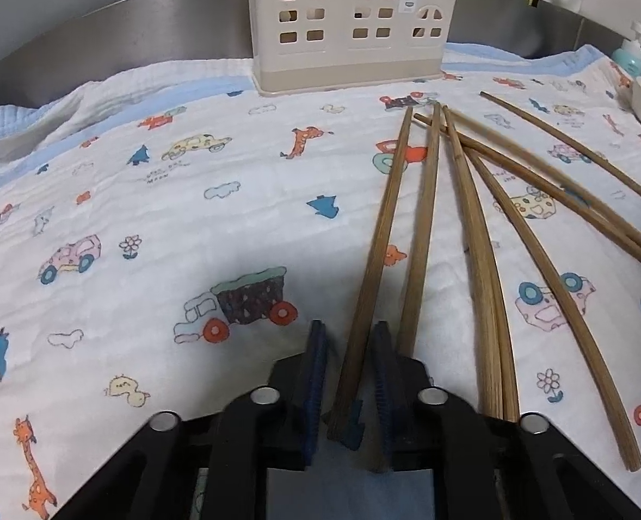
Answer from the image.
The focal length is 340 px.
The nearer to the camera, of the spot at pixel (x=405, y=17) and the spot at pixel (x=156, y=288), is the spot at pixel (x=156, y=288).
The estimated depth of the spot at pixel (x=529, y=354) from the camera is 0.118 m.
The camera sees the spot at pixel (x=427, y=269) at a depth of 0.147 m.
The distance of the spot at pixel (x=194, y=376) from the spot at pixel (x=427, y=269) is about 0.110 m.
The direct distance between the spot at pixel (x=405, y=17) and the spot at pixel (x=529, y=354) works out to 0.278 m.
Measured point to point, the spot at pixel (x=156, y=288) and the spot at pixel (x=90, y=126) are 0.233 m apart.
The spot at pixel (x=497, y=438) lies at roughly 0.063 m from the camera.
The estimated depth of the spot at pixel (x=194, y=376) from the camera is 0.118 m.
